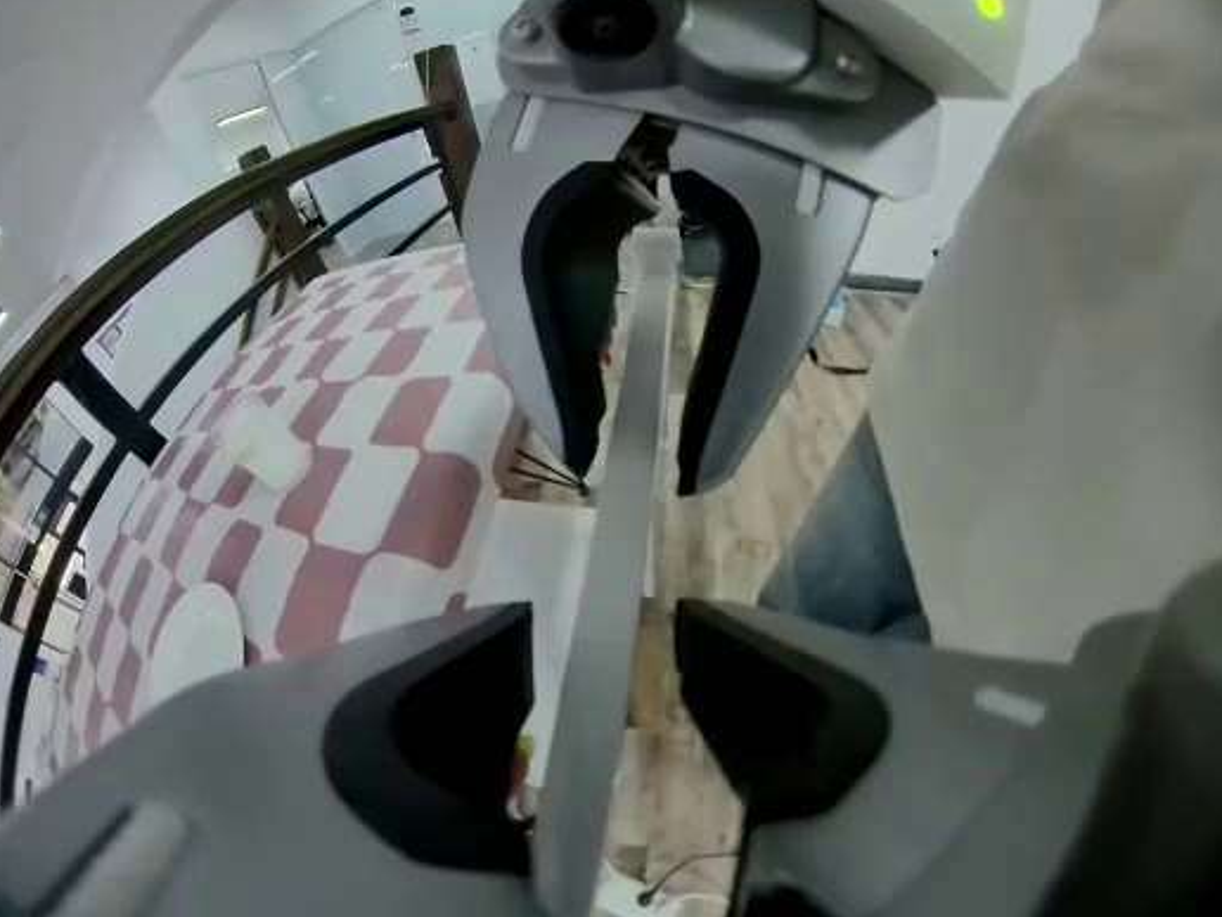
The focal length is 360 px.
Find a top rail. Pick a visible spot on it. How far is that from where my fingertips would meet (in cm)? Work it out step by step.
Where the fingertips would meet: at (623, 589), depth ≈ 11.0 cm
Top rail: at (612, 510), depth ≈ 9.8 cm
Forward = object depth - fingertip depth = 9.8 - 11.0 = -1.2 cm
Right of the fingertips ≈ -0.4 cm
Down from the fingertips ≈ -3.0 cm
Total distance = √(forward² + right² + down²) = √((-1.2)² + (-0.4)² + (-3.0)²) = 3.3 cm
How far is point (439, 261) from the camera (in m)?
0.517
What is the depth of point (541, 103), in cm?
8.5
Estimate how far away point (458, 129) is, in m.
1.205
